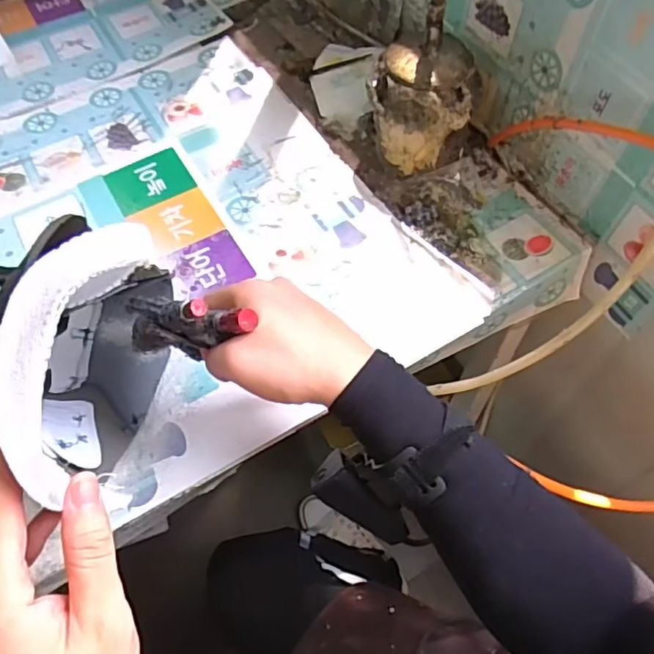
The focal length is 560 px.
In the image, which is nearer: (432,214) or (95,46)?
(432,214)

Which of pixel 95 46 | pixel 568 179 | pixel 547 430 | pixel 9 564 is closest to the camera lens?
pixel 9 564

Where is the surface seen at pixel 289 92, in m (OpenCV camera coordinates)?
(-0.047, -0.295, 0.708)

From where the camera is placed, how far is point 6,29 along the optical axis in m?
0.801

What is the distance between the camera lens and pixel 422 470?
1.112ft

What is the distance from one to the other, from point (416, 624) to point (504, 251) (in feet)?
1.301

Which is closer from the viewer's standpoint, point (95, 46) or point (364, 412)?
point (364, 412)

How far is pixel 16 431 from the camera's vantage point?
0.784 feet

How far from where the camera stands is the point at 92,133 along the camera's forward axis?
2.216 ft

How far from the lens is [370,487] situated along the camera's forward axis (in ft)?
1.211

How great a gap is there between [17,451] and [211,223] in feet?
1.291

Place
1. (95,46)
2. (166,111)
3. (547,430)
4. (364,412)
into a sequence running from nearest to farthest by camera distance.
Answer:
1. (364,412)
2. (166,111)
3. (95,46)
4. (547,430)

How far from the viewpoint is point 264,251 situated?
1.887 feet

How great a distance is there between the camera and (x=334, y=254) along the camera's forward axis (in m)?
0.573

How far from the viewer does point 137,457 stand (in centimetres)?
46.6

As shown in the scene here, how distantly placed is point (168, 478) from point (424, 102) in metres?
0.406

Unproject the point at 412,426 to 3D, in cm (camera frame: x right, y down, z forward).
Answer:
(5.1, 5.9, 33.5)

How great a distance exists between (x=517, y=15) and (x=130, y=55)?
0.502 meters

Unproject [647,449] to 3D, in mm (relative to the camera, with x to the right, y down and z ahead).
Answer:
(396, 151, 694)

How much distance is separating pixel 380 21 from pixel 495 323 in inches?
16.62

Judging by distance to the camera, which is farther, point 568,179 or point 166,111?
point 166,111

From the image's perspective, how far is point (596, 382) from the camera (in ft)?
2.327

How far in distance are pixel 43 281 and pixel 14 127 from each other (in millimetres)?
540
